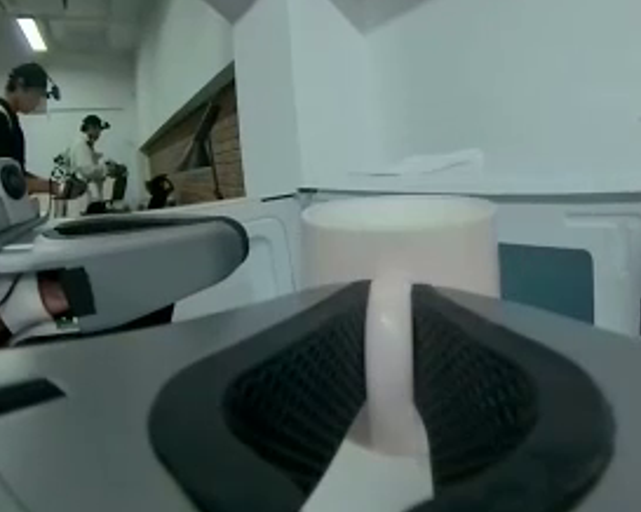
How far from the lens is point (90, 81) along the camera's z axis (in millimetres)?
4442

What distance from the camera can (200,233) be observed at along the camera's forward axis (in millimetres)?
160

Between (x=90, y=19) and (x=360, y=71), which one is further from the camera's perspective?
(x=90, y=19)

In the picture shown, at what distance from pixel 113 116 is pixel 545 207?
5837 millimetres

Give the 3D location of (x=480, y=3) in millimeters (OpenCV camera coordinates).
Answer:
(258, -404, 435)

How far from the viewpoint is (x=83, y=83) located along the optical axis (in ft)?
14.51

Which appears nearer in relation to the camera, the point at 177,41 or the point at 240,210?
the point at 240,210

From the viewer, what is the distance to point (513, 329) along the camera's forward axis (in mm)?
86

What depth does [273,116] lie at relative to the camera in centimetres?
78.0

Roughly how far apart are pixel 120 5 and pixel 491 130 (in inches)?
183.02

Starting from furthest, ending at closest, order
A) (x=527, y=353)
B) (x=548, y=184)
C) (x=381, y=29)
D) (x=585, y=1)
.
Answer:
(x=381, y=29) > (x=585, y=1) > (x=548, y=184) > (x=527, y=353)

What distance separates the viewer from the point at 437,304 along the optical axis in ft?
0.36

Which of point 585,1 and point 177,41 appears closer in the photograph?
point 585,1

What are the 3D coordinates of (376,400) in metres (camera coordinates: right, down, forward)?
(0.017, 0.049, 0.124)

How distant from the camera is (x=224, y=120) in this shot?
1766mm

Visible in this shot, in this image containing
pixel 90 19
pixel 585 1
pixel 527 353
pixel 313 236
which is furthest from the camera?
pixel 90 19

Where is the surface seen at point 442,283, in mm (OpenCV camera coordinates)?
(40, 11, 120)

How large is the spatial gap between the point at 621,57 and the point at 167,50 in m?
2.77

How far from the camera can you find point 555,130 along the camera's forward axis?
1.378ft

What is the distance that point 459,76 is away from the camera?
1.730ft

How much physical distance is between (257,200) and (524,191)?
0.26m

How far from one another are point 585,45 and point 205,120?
47.07 inches

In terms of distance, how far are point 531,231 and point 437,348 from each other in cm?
11.8
